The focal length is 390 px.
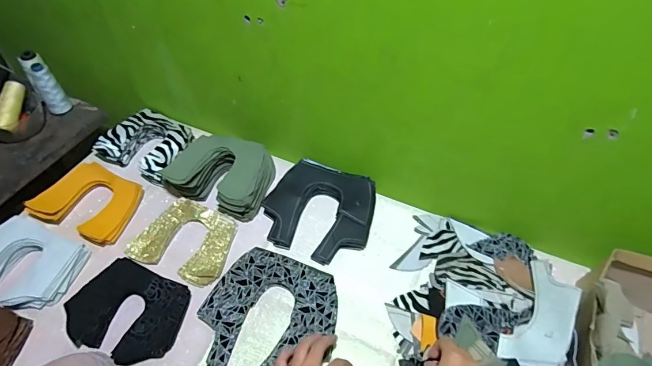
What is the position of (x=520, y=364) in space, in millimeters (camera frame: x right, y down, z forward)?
(270, 253, 540)

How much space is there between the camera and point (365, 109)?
631 mm

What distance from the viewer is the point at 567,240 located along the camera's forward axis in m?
0.722

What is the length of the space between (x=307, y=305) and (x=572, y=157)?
48.4 centimetres

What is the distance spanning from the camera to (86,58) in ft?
2.976

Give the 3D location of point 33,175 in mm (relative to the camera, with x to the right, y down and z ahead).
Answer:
(-608, -15, 807)

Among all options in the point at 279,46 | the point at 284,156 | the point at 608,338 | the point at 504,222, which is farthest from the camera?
the point at 284,156

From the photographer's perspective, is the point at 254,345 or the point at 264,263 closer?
the point at 254,345

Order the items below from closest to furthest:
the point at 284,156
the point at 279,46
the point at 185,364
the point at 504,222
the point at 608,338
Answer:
the point at 608,338 < the point at 185,364 < the point at 279,46 < the point at 504,222 < the point at 284,156

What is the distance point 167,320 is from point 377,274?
335mm

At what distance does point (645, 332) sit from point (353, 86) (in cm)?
60.0

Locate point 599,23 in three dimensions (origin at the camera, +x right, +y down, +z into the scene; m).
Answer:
(0.344, -0.201, 0.489)

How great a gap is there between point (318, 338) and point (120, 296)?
325mm

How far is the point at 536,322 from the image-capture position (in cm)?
56.3

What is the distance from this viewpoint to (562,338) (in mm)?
525

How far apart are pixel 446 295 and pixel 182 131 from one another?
0.590 meters

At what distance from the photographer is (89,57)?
0.901 meters

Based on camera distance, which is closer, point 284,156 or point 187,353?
point 187,353

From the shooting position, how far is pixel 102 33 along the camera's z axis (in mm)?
820

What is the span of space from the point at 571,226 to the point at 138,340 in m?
0.741

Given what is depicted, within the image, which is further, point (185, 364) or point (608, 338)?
point (185, 364)

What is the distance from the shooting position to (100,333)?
57.5 centimetres

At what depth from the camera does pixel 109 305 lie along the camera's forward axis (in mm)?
594
